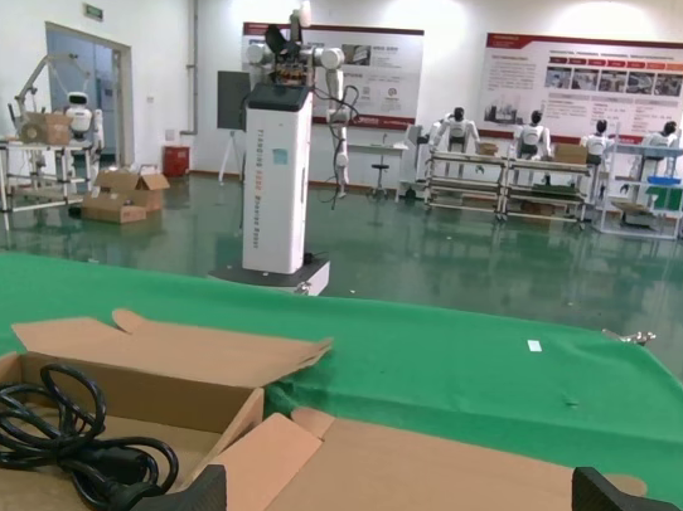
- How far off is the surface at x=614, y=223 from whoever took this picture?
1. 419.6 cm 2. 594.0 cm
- 2
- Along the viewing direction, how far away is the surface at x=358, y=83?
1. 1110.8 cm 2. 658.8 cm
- 2
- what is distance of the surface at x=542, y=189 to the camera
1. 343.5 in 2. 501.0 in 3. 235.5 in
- 3
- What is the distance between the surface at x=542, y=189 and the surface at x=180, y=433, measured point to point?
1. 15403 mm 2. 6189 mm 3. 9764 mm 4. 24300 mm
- 2
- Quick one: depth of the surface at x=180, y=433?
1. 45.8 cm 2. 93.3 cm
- 1
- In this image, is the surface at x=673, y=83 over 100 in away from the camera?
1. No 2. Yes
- 2
